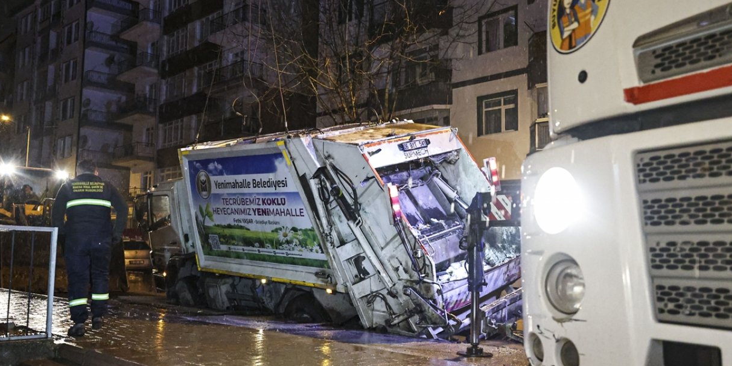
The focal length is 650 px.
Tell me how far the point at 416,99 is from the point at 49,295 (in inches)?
659

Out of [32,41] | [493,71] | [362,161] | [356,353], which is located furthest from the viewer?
[32,41]

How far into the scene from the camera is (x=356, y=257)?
7.45 metres

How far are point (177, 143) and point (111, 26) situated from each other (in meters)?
13.0

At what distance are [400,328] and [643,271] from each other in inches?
207

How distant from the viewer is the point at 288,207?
8320 millimetres

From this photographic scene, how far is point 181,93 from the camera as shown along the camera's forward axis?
111 ft

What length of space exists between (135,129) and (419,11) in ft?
82.3

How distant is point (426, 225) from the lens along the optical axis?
754 cm

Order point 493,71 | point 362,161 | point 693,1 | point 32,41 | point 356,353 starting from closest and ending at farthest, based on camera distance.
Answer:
point 693,1 < point 356,353 < point 362,161 < point 493,71 < point 32,41

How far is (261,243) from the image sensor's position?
29.4 feet

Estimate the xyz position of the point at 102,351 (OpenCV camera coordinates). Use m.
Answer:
(-2.23, 1.43, 5.58)

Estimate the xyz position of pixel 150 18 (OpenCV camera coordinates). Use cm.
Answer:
(-1180, -899, 3597)

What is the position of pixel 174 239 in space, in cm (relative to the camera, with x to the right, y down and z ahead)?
(-322, 95, 1101)

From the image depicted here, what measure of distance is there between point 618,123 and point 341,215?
5.28 meters

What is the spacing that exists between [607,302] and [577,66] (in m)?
0.95

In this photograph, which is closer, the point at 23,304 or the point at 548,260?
the point at 548,260

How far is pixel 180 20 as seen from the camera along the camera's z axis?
3417 cm

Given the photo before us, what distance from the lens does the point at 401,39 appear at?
53.5 ft

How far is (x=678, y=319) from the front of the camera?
6.80ft

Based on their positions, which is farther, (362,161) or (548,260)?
(362,161)

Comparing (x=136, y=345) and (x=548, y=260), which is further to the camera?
(x=136, y=345)

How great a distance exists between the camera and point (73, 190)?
695 cm
